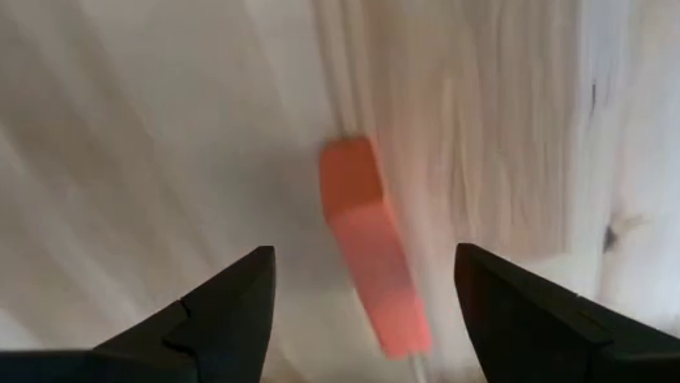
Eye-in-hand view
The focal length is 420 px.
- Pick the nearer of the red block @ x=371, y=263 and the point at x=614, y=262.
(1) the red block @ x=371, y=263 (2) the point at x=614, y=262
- (1)
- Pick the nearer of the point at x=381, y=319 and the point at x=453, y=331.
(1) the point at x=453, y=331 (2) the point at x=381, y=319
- (2)
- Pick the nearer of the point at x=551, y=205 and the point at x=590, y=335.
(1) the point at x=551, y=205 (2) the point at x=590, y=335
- (2)
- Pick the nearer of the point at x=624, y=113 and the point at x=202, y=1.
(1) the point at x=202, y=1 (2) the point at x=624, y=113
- (1)
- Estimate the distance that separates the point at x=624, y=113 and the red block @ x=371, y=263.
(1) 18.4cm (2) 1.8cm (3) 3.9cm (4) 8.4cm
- (4)
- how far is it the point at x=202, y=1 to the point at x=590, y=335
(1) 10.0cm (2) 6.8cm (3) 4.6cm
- (1)
